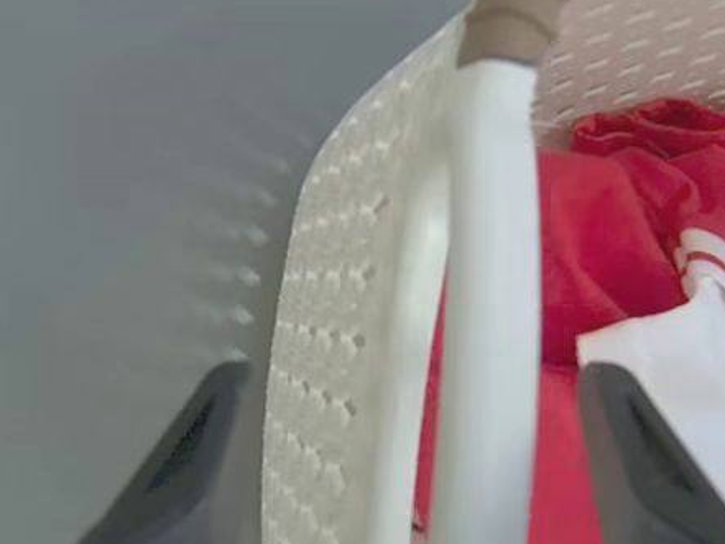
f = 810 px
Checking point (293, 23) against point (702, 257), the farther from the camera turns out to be point (293, 23).
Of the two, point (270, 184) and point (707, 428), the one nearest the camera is point (707, 428).
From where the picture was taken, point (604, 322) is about 20 centimeters away.
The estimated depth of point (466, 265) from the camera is 9 centimeters.
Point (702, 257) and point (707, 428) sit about 4 centimeters from each other.
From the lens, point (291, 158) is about 25 centimeters away.
